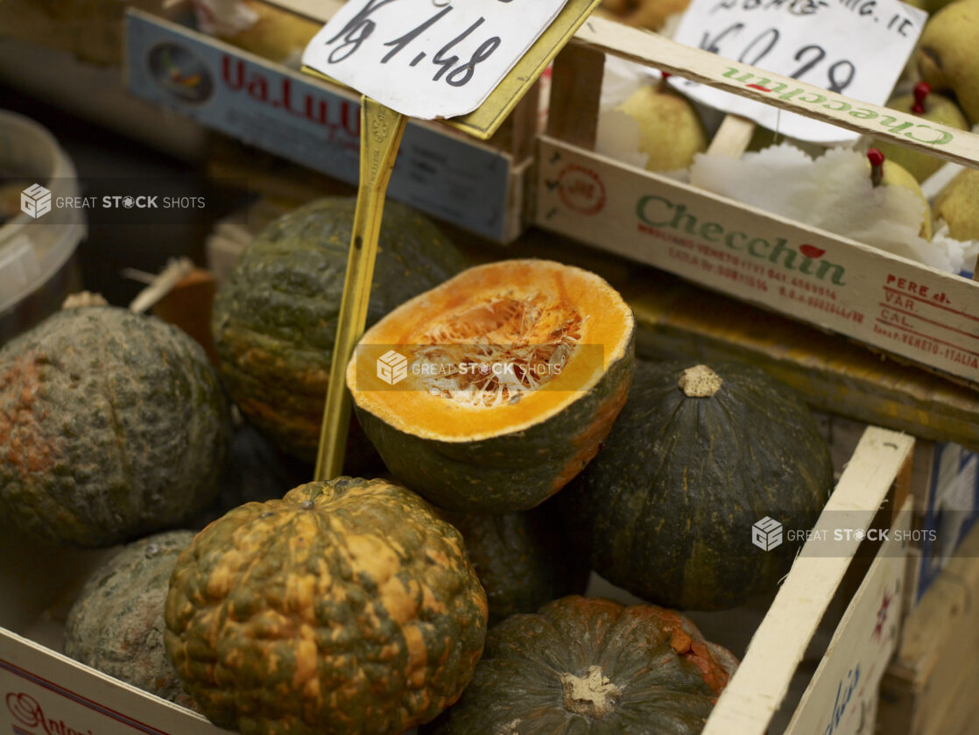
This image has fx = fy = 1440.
width of the green pumpkin squash at (496, 383) in scene (centimetres) = 18.3
farthest of the blue printed crate label at (312, 123) and the green pumpkin squash at (496, 383) = blue printed crate label
